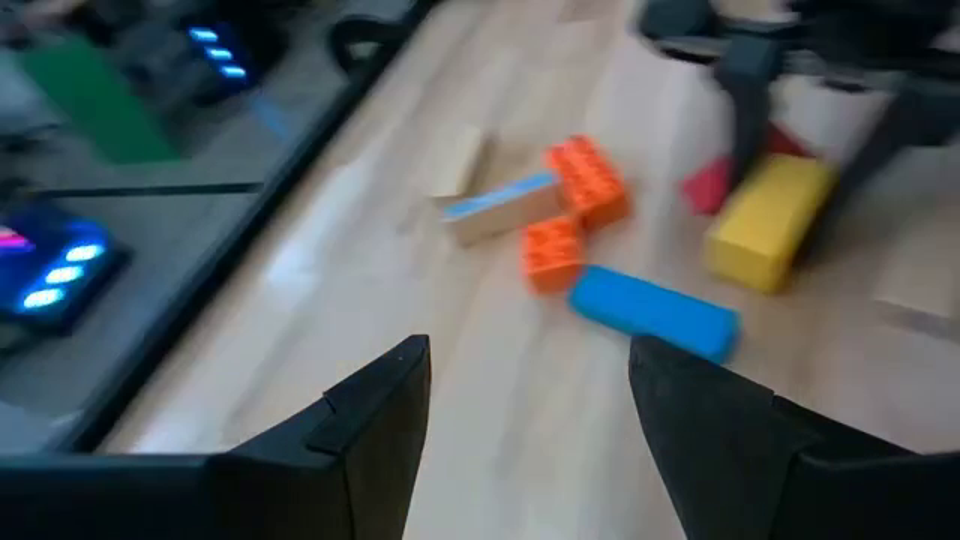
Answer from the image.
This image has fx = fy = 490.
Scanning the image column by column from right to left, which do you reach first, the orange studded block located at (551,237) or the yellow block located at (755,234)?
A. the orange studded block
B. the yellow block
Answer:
B
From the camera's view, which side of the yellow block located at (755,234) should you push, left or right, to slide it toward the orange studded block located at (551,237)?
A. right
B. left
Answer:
A
